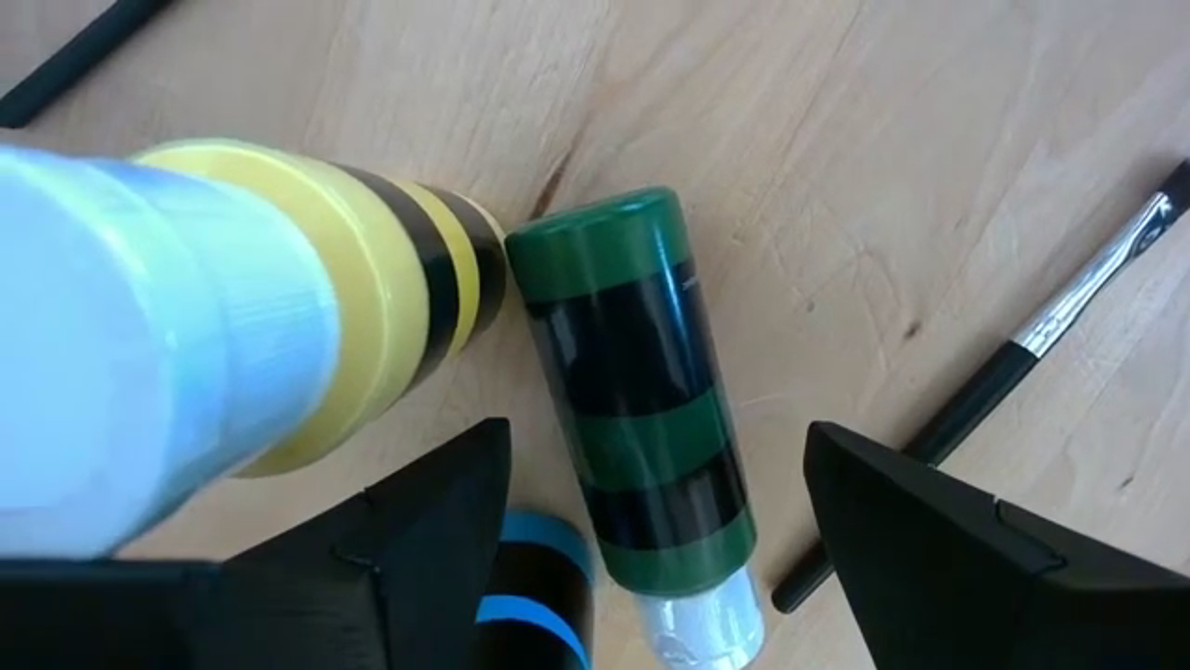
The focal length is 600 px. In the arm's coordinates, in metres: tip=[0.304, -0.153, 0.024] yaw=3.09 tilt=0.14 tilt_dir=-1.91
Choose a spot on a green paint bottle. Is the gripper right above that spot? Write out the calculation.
Green paint bottle: pixel (638, 402)
Spot straight below the gripper: (656, 446)
Gap right in the picture ≈ -0.002 m
Gap up in the picture ≈ 0.008 m
Picture right, in the arm's axes = (cos(yaw), sin(yaw)) = (cos(3.09), sin(3.09)) = (-0.999, 0.052)
Picture up, in the arm's axes = (-sin(yaw), cos(yaw)) = (-0.052, -0.999)
Move = gap right × picture right + gap up × picture up = -0.002 × (-0.999, 0.052) + 0.008 × (-0.052, -0.999) = (0.002, -0.008) m
Target = tip + move = (0.304, -0.153) + (0.002, -0.008) = (0.306, -0.161) m
Length of the move = √(0.002² + (-0.008)²) = 0.008 m
Lined up (within 0.02 m)? 0.008 < 0.02, so yes
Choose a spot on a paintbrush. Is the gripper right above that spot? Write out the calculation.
Paintbrush: pixel (1042, 335)
Spot straight below the gripper: (656, 446)
Gap right in the picture ≈ 0.089 m
Gap up in the picture ≈ 0.015 m
Picture right, in the arm's axes = (cos(yaw), sin(yaw)) = (cos(3.09), sin(3.09)) = (-0.999, 0.052)
Picture up, in the arm's axes = (-sin(yaw), cos(yaw)) = (-0.052, -0.999)
Move = gap right × picture right + gap up × picture up = 0.089 × (-0.999, 0.052) + 0.015 × (-0.052, -0.999) = (-0.090, -0.010) m
Target = tip + move = (0.304, -0.153) + (-0.090, -0.010) = (0.214, -0.163) m
Length of the move = √((-0.090)² + (-0.010)²) = 0.091 m
Lined up (within 0.02 m)? 0.091 ≥ 0.02, so no
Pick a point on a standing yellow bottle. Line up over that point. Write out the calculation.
Standing yellow bottle: pixel (328, 326)
Spot straight below the gripper: (656, 446)
Gap right in the picture ≈ -0.037 m
Gap up in the picture ≈ 0.031 m
Picture right, in the arm's axes = (cos(yaw), sin(yaw)) = (cos(3.09), sin(3.09)) = (-0.999, 0.052)
Picture up, in the arm's axes = (-sin(yaw), cos(yaw)) = (-0.052, -0.999)
Move = gap right × picture right + gap up × picture up = -0.037 × (-0.999, 0.052) + 0.031 × (-0.052, -0.999) = (0.035, -0.033) m
Target = tip + move = (0.304, -0.153) + (0.035, -0.033) = (0.339, -0.186) m
Length of the move = √(0.035² + (-0.033)²) = 0.048 m
Lined up to begin with (within 0.02 m)? 0.048 ≥ 0.02, so no
